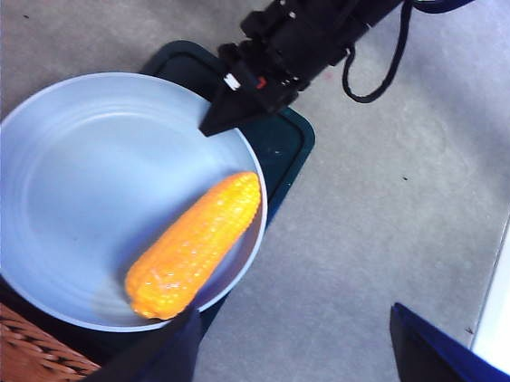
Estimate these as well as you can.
Is the corn's width bigger than 20 millimeters? Answer yes or no.
Answer:
Yes
Actual length of the corn, please.
Answer:
131 millimeters
Based on this photo, what's the distance between the plate at (x=81, y=171) and the corn at (x=195, y=245)?
Answer:
114 millimeters
